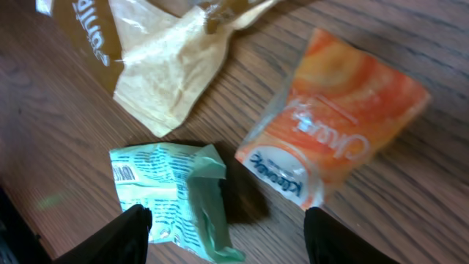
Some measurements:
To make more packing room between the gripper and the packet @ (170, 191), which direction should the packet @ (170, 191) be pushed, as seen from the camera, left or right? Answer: Left
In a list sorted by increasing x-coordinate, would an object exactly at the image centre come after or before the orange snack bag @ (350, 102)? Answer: Before
